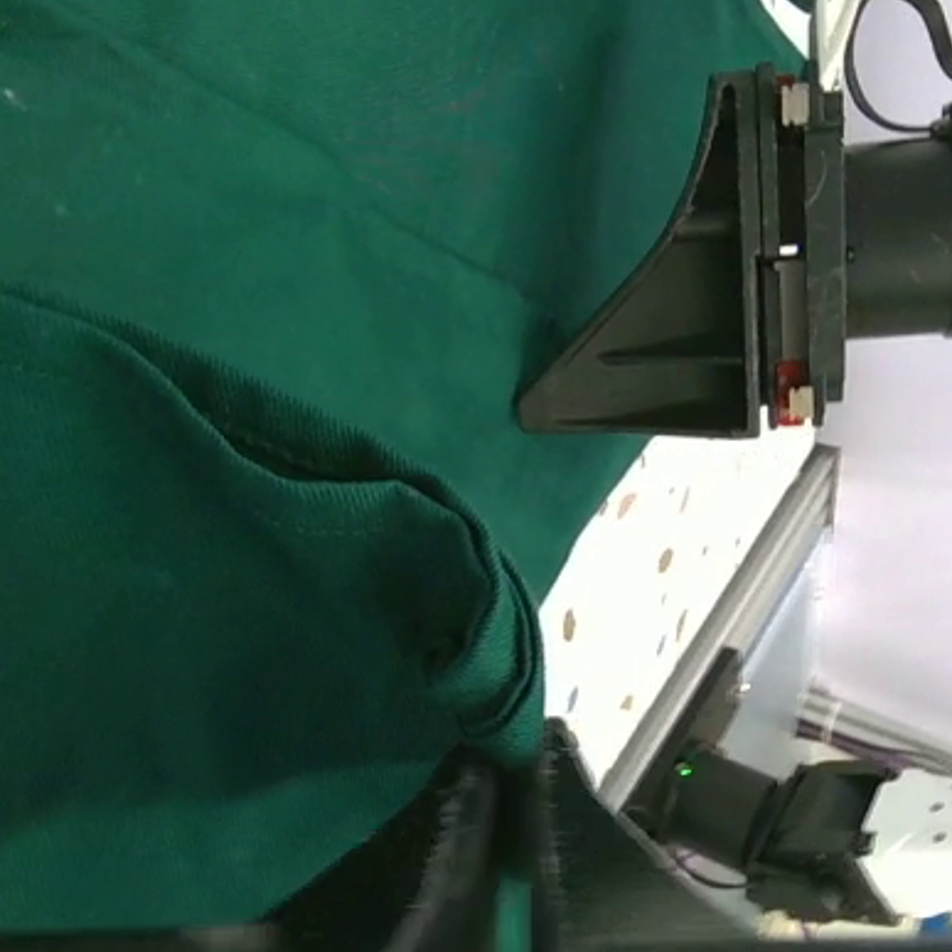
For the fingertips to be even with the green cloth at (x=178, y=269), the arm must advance 3.5 inches.
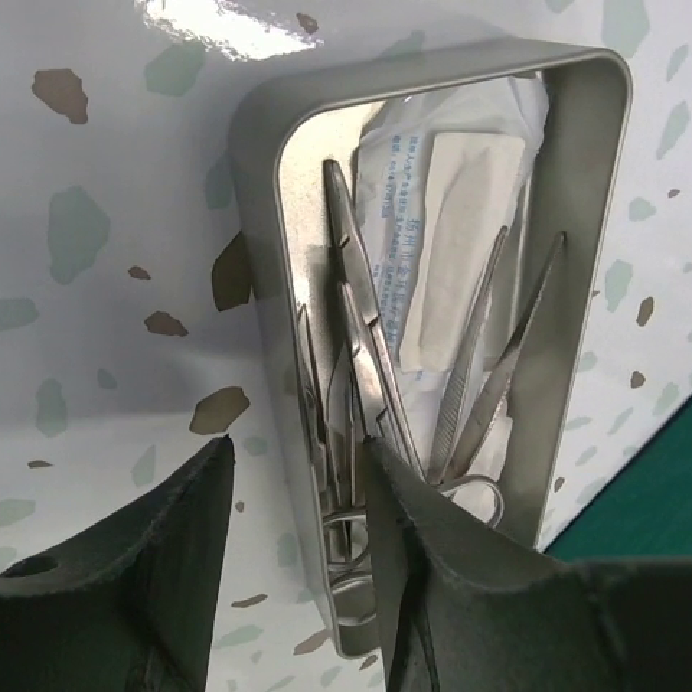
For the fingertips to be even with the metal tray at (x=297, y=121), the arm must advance 0.6 inches.
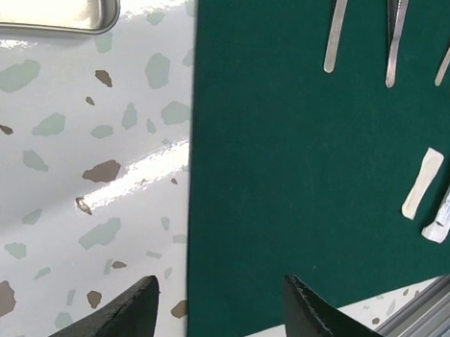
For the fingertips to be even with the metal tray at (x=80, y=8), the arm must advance 4.5 inches.
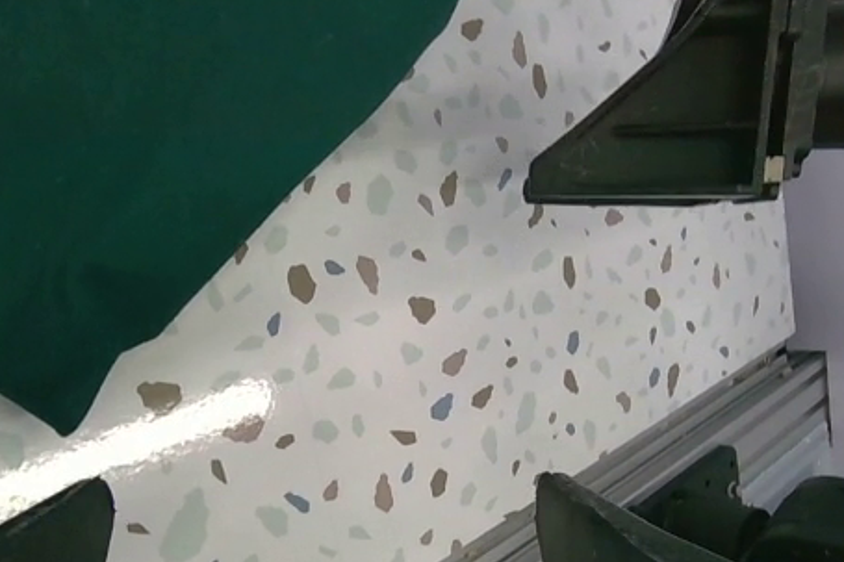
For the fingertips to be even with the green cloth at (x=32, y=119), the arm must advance 5.1 inches.
